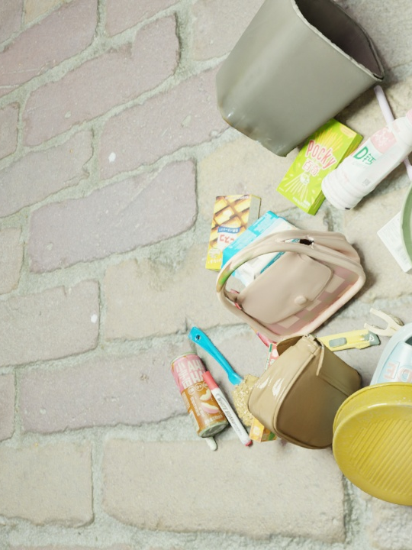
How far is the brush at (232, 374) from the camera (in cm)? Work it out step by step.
Edge pixels: (192, 327), (253, 424)
Real size parallel to the image plane ≈ 20.1 cm
Apparent size = √((253 − 192)² + (424 − 327)²) = 115 px
Focal length ≈ 700 px
Distance = focal length × real size ÷ apparent size = 700 × 20.1 ÷ 115 = 122.3 cm
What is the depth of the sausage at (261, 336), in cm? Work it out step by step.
Edge pixels: (229, 290), (272, 347)
Real size parallel to the image plane ≈ 12.5 cm
Apparent size = √((272 − 229)² + (347 − 290)²) = 71 px
Distance = focal length × real size ÷ apparent size = 700 × 12.5 ÷ 71 = 123.2 cm
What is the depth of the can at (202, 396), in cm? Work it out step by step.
Edge pixels: (178, 356), (213, 439)
Real size parallel to the image plane ≈ 15.8 cm
Apparent size = √((213 − 178)² + (439 − 356)²) = 90 px
Distance = focal length × real size ÷ apparent size = 700 × 15.8 ÷ 90 = 122.9 cm
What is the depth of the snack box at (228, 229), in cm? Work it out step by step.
Edge pixels: (228, 195), (216, 271)
Real size parallel to the image plane ≈ 14.0 cm
Apparent size = √((228 − 216)² + (271 − 195)²) = 77 px
Distance = focal length × real size ÷ apparent size = 700 × 14.0 ÷ 77 = 127.3 cm
